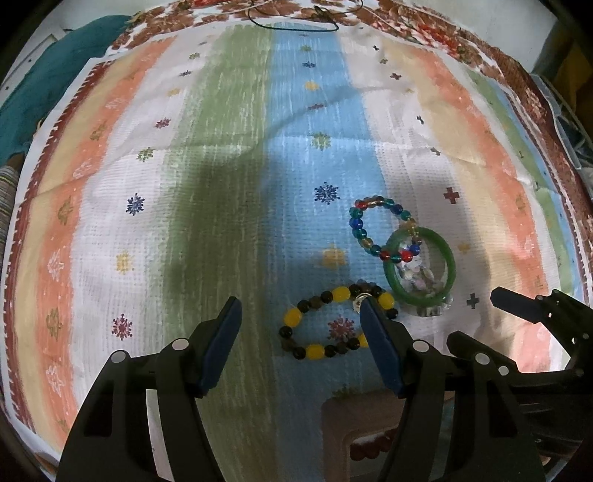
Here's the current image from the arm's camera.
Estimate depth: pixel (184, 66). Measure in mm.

248

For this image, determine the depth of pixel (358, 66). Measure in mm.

274

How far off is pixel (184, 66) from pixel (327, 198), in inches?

12.9

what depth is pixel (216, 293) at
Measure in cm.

16.3

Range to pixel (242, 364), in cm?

14.7

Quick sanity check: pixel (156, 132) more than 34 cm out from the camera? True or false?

false

